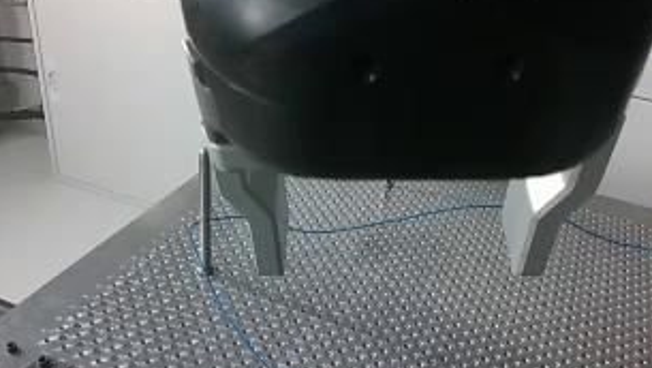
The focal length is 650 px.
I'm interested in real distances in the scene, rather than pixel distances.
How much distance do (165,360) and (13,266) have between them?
52.86 inches

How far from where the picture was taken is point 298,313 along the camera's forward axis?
70.4 cm

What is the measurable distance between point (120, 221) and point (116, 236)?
1268 millimetres

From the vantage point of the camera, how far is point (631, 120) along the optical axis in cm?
139.2

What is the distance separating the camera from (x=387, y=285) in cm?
76.3

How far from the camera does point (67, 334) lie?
645mm

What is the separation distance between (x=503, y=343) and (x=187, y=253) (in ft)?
1.251

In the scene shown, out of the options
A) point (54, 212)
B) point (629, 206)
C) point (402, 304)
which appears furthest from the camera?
point (54, 212)

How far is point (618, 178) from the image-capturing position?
145.0cm

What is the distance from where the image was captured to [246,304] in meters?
0.708

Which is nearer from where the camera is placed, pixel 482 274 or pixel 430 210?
pixel 482 274

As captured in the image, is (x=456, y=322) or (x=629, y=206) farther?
(x=629, y=206)

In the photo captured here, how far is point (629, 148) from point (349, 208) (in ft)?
2.685

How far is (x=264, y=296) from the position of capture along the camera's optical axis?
0.725 meters

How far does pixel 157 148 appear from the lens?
195.7 cm

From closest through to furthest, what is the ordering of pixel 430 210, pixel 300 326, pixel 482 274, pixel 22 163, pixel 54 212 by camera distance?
pixel 300 326 < pixel 482 274 < pixel 430 210 < pixel 54 212 < pixel 22 163

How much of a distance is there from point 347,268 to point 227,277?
0.475ft

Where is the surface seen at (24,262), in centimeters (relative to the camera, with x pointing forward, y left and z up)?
(180.2, 82.1, -21.4)

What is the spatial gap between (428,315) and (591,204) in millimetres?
418

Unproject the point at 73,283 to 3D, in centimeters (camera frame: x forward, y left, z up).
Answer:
(71.3, 27.4, -10.8)

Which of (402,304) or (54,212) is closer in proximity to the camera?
(402,304)

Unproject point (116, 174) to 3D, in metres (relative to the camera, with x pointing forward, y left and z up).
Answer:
(2.070, 0.654, 0.028)

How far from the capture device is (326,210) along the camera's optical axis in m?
0.899
